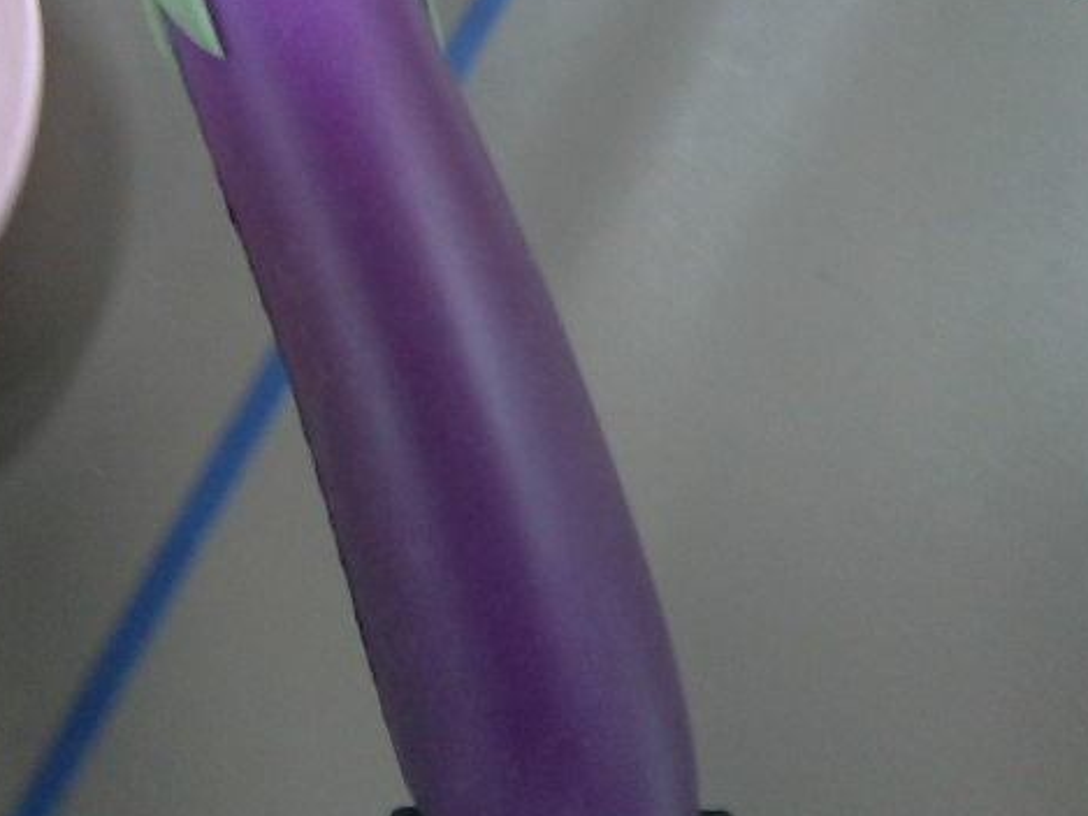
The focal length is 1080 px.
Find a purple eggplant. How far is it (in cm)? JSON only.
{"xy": [504, 601], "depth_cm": 9.6}
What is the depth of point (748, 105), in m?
0.31
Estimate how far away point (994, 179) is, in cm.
31.9
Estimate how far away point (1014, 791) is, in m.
0.28
